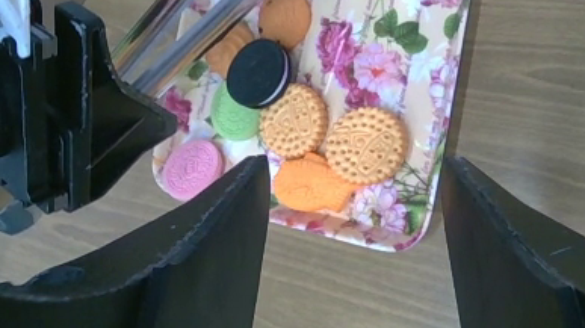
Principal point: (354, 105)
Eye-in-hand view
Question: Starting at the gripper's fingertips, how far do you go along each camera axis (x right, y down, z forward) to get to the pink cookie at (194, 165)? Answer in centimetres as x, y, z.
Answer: (-10.9, 2.4, 25.6)

